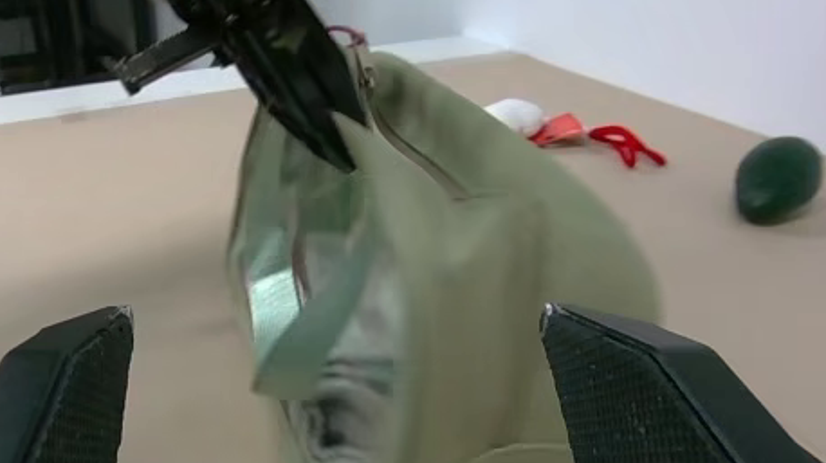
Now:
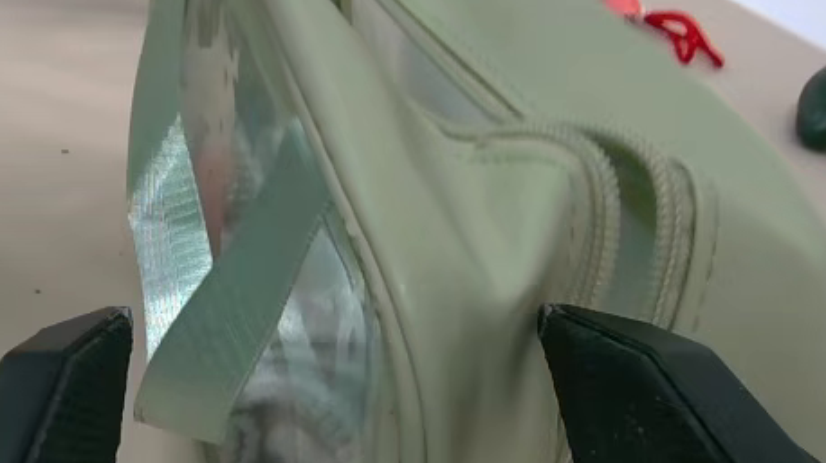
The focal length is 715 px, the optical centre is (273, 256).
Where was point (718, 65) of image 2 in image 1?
[661, 163]
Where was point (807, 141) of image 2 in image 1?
[748, 216]
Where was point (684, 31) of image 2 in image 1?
[623, 140]
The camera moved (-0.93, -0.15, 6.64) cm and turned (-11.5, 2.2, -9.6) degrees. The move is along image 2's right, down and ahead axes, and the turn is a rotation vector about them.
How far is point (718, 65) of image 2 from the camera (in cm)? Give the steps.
Match in image 1: (661, 163)
Lens distortion: small
Corrected for the turn = (661, 163) rotated by (11.5, -2.2, 9.6) degrees = (662, 82)
Parallax in x = 662 - 718 = -56 px
Pixels from centre = 662 - 273 = 389 px
Depth = (focal length * move right - pixels from centre * move ahead) / parallax = (715 * (-0.93) - 389 * 6.64) / (-56) = (-664.95 - 2582.96) / (-56) = -3247.91 / (-56) = 58.0 cm
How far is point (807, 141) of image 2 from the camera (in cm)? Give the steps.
Match in image 1: (748, 216)
Lens distortion: small
Corrected for the turn = (748, 216) rotated by (11.5, -2.2, 9.6) degrees = (730, 151)
Parallax in x = 730 - 807 = -77 px
Pixels from centre = 730 - 273 = 457 px
Depth = (focal length * move right - pixels from centre * move ahead) / parallax = (715 * (-0.93) - 457 * 6.64) / (-77) = (-664.95 - 3034.48) / (-77) = -3699.43 / (-77) = 48.0 cm
